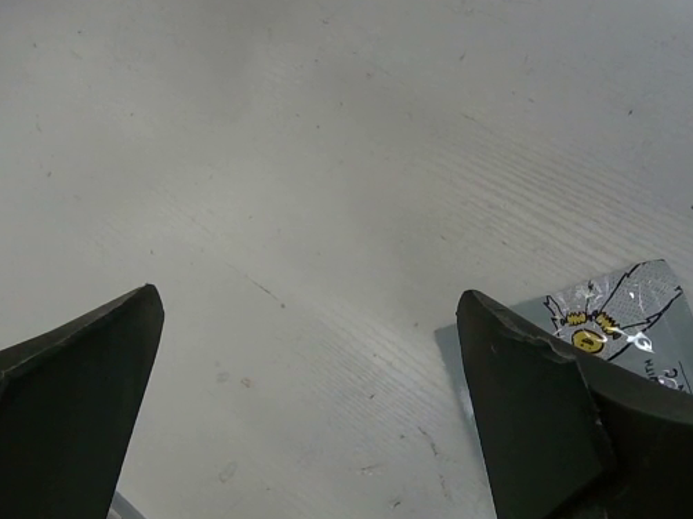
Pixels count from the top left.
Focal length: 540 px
Point 615,474 has a depth from the camera of 70 millimeters.
Point 555,427 is at a depth of 88 millimeters.
Point 191,290 has a depth from the camera of 312 millimeters.
From the lens, point 635,236 is about 246 millimeters away.
The camera is separated from point 516,62 by 261 millimeters.
